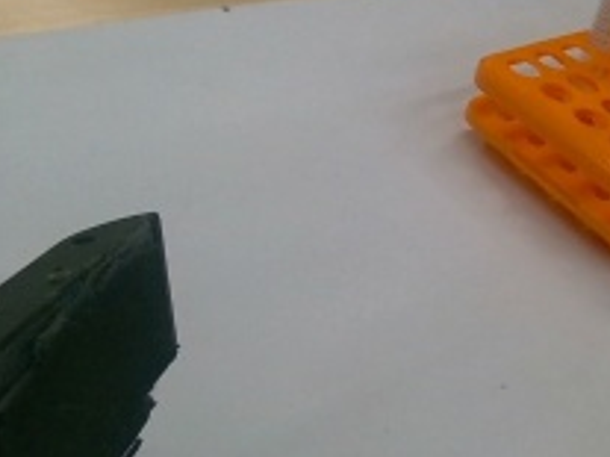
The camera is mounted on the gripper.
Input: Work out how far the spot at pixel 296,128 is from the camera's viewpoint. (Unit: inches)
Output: 12.9
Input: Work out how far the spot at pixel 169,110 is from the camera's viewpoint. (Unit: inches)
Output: 12.8
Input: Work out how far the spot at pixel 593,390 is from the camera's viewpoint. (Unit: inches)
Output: 9.1
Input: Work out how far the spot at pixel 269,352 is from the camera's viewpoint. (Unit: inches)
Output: 9.1
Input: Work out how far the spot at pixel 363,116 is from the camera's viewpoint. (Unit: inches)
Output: 13.5
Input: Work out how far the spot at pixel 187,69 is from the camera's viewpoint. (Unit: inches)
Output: 13.8
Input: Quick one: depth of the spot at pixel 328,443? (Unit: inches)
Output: 8.3
